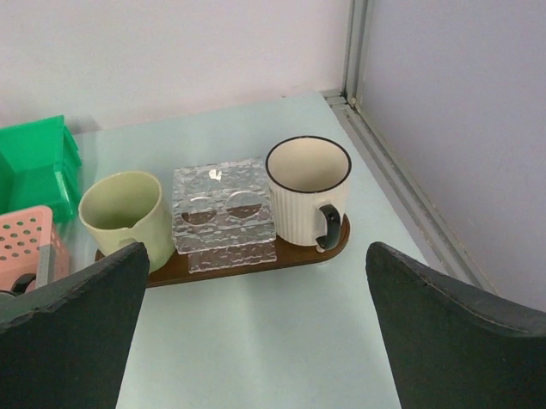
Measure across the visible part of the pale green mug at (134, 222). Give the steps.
True size ~ 7.7 cm
Edge pixels: (92, 236), (168, 212)
Size in pixels = sqrt((168 - 92)**2 + (236 - 212)**2) = 80 px
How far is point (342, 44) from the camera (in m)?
0.674
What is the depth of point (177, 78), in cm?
65.6
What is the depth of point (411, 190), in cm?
54.5
